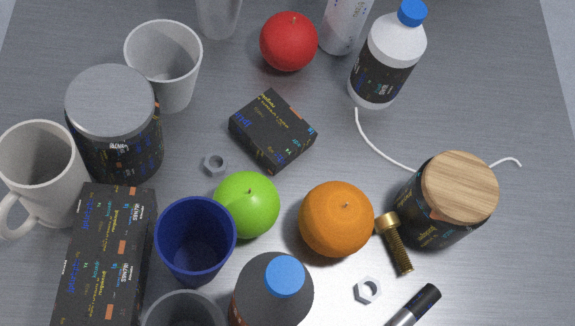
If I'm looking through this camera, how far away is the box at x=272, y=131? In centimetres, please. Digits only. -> 62.4
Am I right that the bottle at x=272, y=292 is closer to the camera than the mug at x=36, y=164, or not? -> Yes.
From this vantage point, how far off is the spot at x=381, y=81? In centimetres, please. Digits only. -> 64.0
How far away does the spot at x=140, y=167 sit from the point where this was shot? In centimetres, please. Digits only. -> 56.0
